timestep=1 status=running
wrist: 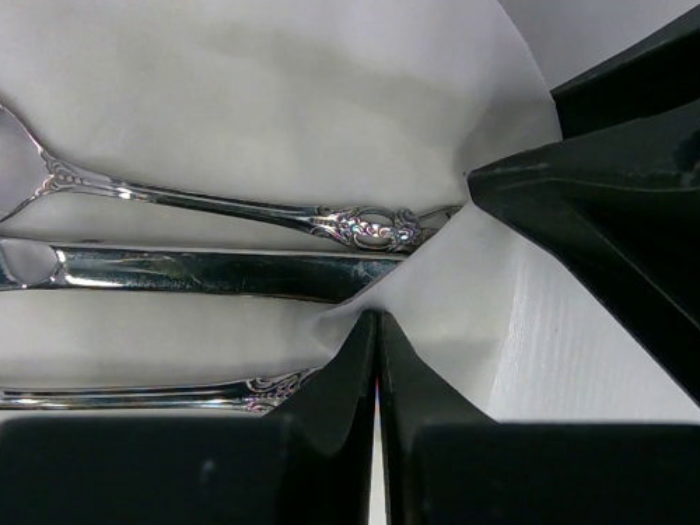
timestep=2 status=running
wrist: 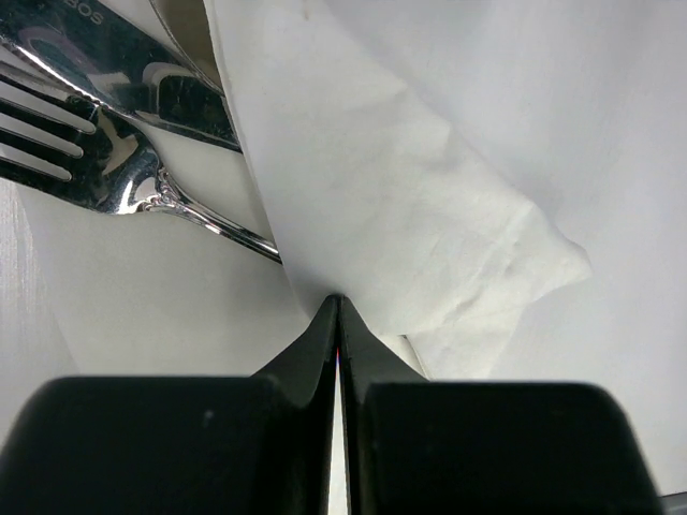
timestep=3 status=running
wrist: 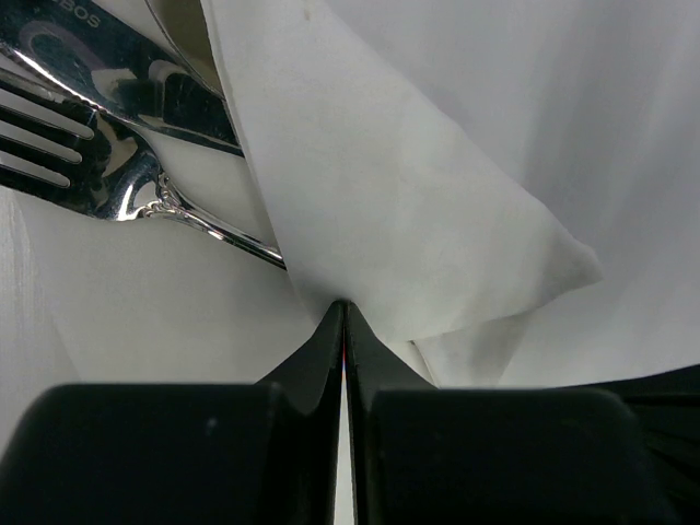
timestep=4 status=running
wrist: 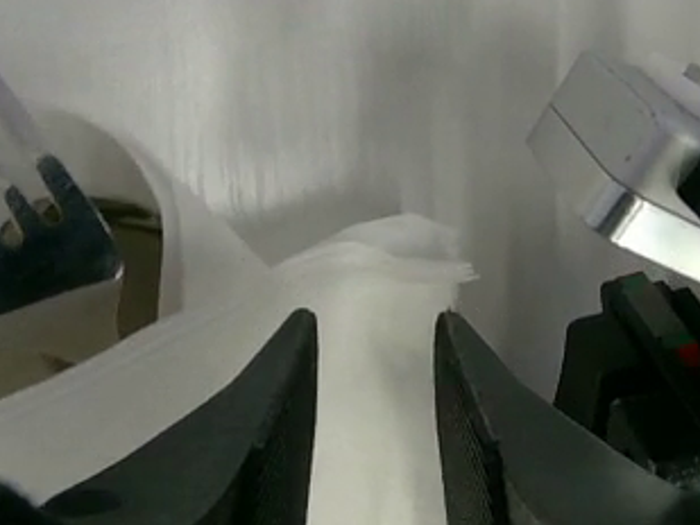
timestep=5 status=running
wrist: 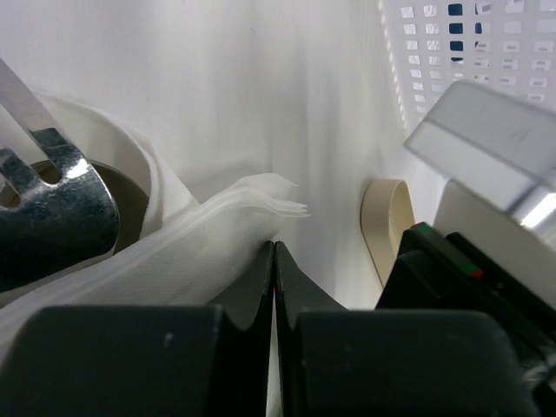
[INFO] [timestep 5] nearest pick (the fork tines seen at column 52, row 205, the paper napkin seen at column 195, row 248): The fork tines
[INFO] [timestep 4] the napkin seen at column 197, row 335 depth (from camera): 18.7cm
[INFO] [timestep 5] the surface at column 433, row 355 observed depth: 3.2cm
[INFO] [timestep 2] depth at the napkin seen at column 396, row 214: 14.6cm
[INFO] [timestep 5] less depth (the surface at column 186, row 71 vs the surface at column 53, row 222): The surface at column 53, row 222
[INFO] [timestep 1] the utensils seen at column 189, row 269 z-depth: 14.0cm
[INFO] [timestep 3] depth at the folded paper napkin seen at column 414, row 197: 14.0cm
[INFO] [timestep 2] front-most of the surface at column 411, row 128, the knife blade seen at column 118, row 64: The knife blade seen at column 118, row 64
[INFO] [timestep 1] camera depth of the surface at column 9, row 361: 13.7cm
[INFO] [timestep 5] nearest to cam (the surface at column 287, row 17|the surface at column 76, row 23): The surface at column 76, row 23
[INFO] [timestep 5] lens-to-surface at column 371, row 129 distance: 23.3cm
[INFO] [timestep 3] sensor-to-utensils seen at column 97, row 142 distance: 11.1cm
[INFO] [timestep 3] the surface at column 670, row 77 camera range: 17.6cm
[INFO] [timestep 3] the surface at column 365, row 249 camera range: 14.2cm
